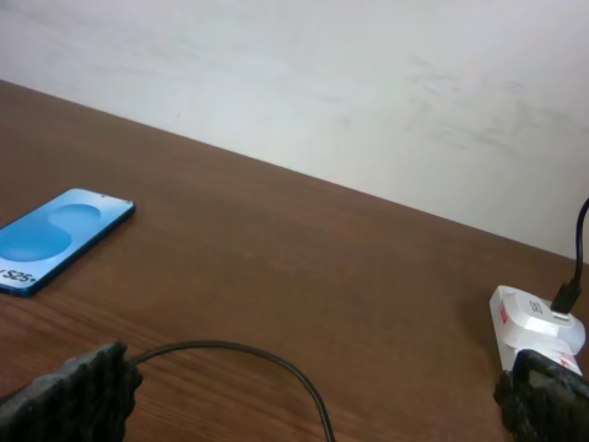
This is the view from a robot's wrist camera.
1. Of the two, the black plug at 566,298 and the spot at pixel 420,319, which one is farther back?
the spot at pixel 420,319
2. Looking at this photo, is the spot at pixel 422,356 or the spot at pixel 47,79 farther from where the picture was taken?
The spot at pixel 47,79 is the more distant one.
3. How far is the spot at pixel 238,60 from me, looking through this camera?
It's roughly 59.6 cm from the lens.
